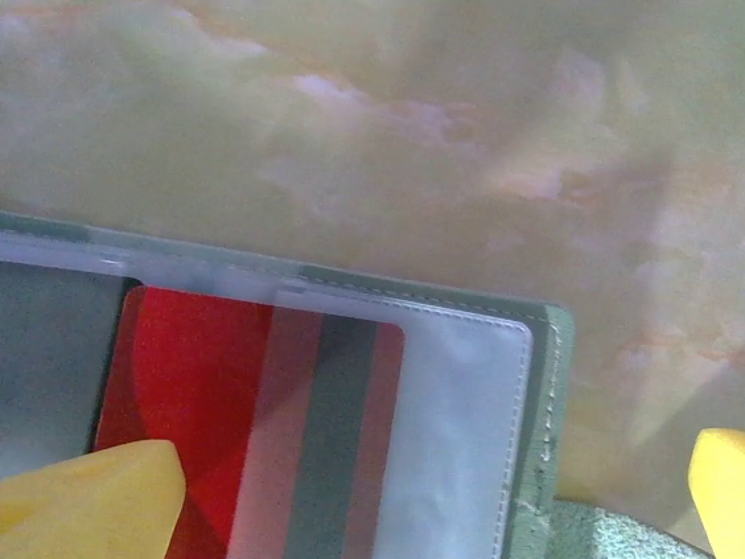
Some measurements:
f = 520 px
Q1. How much does the wrist need to advance for the fingertips to be even with the red card? Answer in a sentence.
A1. That'd be 0.010 meters.

Q2. Does the hand's line of travel pass the red card at a distance of 0.02 meters or less?
A2. No.

